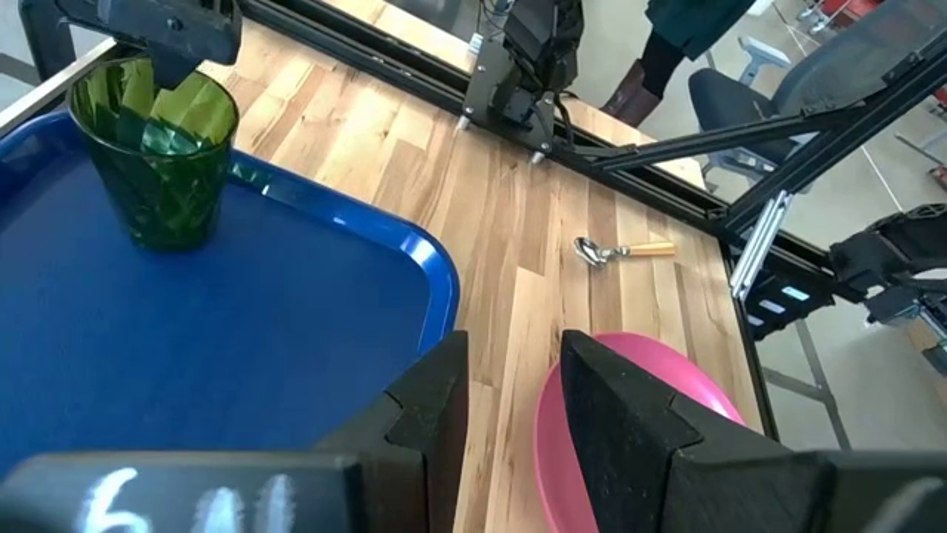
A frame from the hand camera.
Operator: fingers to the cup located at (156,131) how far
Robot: 34.9 centimeters.
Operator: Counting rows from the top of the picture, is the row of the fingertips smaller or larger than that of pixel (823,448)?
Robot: Smaller.
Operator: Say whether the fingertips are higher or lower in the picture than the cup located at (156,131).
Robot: Lower.
